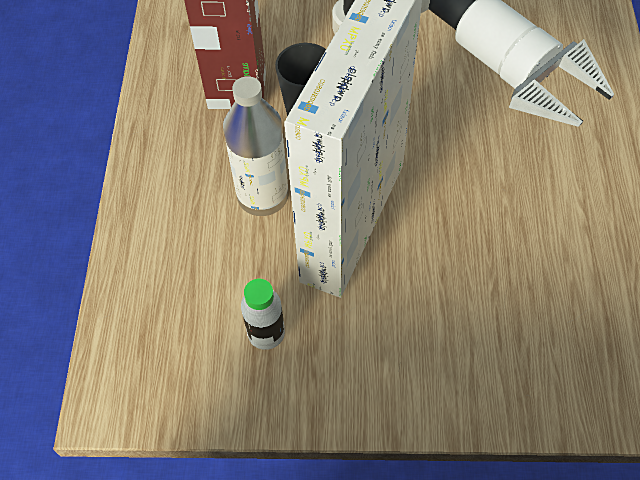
By my estimate, the box at x=350, y=138 is 70 cm from the camera.
The real-world distance between the box at x=350, y=138 and the surface at x=113, y=184 is approximately 43 cm.
The bottle at x=256, y=150 appears at a camera distance of 87 cm.
A straight line from the bottle at x=256, y=150 to the surface at x=346, y=203 would be 15 cm long.
The surface at x=222, y=7 has a depth from the camera of 92 cm.
In the comparison between the surface at x=75, y=464 and the surface at x=346, y=203, the closer to the camera is the surface at x=346, y=203.
Measured from the camera, the surface at x=491, y=3 is 83 cm away.
The distance of the surface at x=491, y=3 from the surface at x=222, y=7 is about 31 cm.
